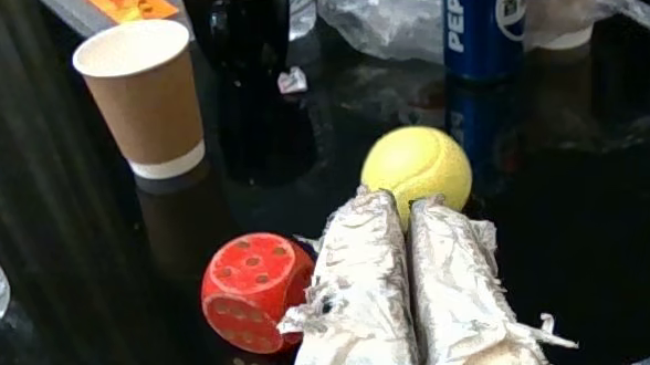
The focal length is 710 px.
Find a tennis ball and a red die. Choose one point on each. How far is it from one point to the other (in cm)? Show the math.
Tennis ball: pixel (417, 170), depth ≈ 41.2 cm
Red die: pixel (253, 290), depth ≈ 36.4 cm
Difference across the image ≈ 11.2 cm
Depth difference = 41.2 - 36.4 = 4.8 cm
Straight-line distance = √(difference across the image² + depth difference²) = √(11.2² + 4.8²) = 12.2 cm
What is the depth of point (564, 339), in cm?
38.0
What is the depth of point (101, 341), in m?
0.421
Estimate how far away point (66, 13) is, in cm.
79.4
